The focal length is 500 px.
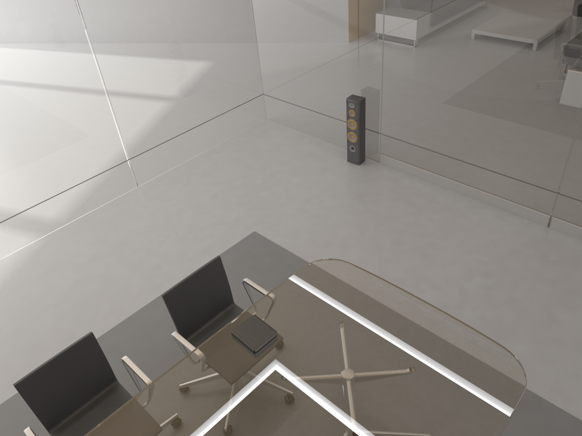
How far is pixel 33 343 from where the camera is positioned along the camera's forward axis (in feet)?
12.0

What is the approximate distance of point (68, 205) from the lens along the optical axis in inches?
187

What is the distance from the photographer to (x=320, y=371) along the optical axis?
2.42m

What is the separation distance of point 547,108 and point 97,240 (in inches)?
153

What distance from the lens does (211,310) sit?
3.09 meters

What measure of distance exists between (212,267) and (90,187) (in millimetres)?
2413

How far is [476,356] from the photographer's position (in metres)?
2.41

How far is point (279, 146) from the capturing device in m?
5.66

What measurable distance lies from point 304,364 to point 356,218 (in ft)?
7.31

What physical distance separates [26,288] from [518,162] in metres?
4.15

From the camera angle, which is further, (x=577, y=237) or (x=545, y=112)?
(x=577, y=237)

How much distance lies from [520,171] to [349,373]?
2600 mm

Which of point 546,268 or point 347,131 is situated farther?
point 347,131

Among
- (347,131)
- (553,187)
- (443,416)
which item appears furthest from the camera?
(347,131)

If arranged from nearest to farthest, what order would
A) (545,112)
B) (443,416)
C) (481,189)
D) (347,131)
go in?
(443,416), (545,112), (481,189), (347,131)

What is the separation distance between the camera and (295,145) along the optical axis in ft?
18.5

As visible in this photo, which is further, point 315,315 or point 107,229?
point 107,229

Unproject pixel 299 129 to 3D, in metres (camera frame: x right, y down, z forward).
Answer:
(0.10, -1.03, 5.85)

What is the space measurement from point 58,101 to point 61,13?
0.71 m

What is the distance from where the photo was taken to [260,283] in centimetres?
395

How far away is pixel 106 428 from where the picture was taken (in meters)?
2.28

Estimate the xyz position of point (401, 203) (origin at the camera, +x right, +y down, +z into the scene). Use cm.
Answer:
(101, -13, 462)

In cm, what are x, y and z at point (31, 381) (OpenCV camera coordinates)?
(-127, 80, 246)
